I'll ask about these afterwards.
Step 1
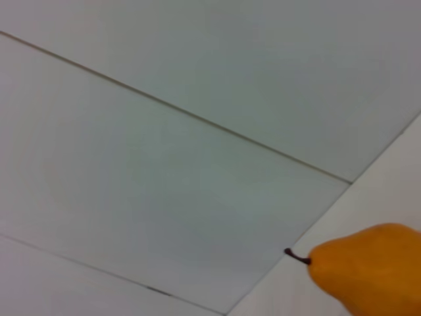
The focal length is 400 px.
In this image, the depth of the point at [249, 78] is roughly 367 millimeters.
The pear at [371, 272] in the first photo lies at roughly 255 millimeters from the camera.
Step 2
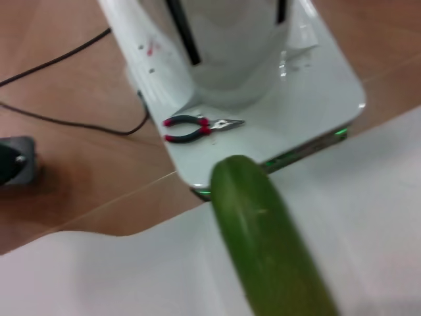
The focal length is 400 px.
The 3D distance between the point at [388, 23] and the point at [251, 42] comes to 636 millimeters.
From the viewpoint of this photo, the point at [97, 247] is 248 millimeters away.
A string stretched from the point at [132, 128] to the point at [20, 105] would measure 307 millimeters.
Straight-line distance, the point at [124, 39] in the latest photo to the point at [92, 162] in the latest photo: 348 millimeters.
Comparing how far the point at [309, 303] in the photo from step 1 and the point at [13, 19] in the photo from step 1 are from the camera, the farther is the point at [309, 303] in the photo from step 1.
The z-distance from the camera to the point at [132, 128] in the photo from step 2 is 1007 millimeters.
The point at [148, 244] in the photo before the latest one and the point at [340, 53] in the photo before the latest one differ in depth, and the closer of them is the point at [340, 53] in the photo before the latest one.
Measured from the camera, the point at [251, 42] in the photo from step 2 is 584 millimeters away.
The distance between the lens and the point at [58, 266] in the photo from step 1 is 619 millimeters.
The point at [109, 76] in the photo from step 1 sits 384 millimeters from the camera.
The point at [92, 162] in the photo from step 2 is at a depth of 1002 millimeters.
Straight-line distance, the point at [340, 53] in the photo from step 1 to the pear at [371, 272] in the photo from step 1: 186 millimeters.
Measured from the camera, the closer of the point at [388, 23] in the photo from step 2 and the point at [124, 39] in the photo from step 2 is the point at [124, 39] in the photo from step 2.
